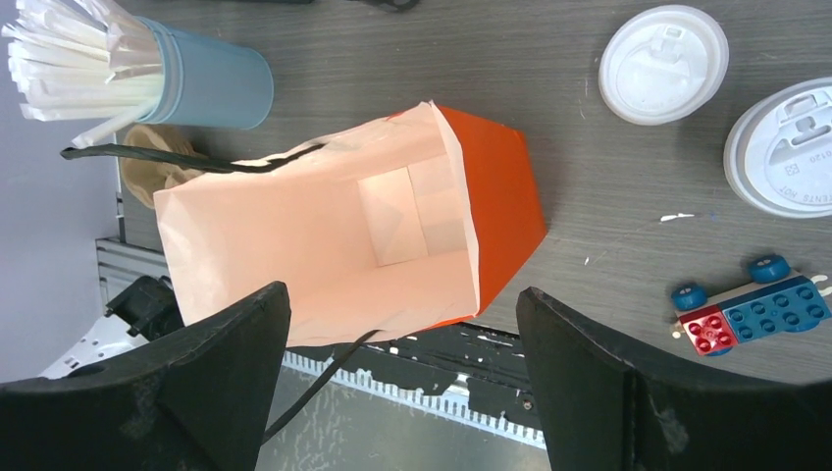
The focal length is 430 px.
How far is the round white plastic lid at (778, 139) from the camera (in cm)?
28.1
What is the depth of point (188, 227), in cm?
29.6
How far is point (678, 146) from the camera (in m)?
0.384
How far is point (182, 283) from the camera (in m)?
0.300
